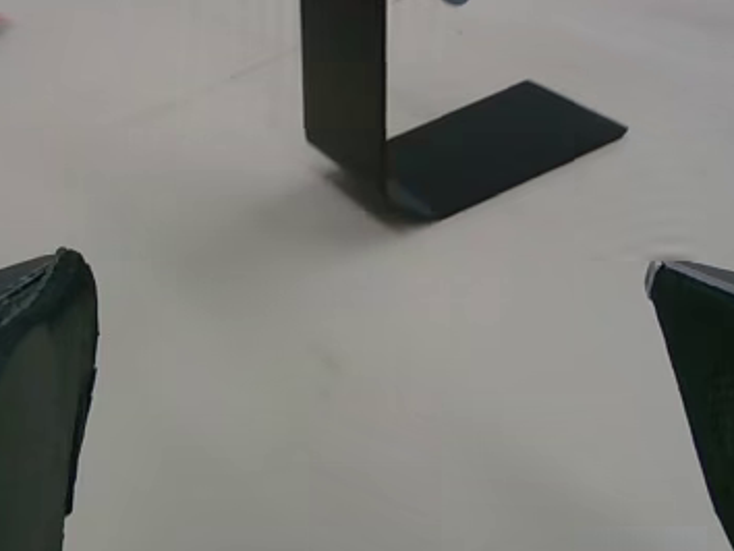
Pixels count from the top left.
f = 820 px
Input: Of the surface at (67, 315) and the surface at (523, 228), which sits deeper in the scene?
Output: The surface at (523, 228)
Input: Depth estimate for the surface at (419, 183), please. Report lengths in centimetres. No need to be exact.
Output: 29cm
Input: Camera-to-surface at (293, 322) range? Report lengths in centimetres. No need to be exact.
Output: 24cm
